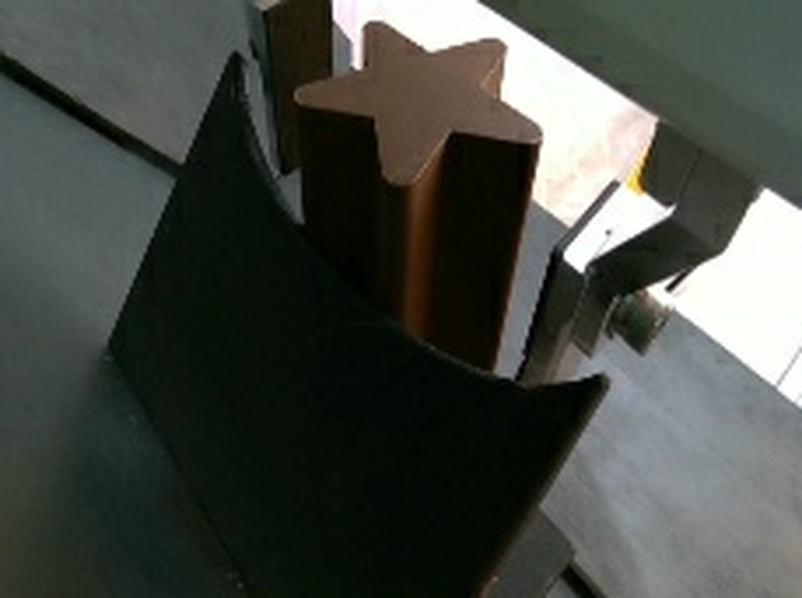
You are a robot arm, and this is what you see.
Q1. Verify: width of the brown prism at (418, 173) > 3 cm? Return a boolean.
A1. True

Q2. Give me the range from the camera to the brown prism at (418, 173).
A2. 0.101 m.

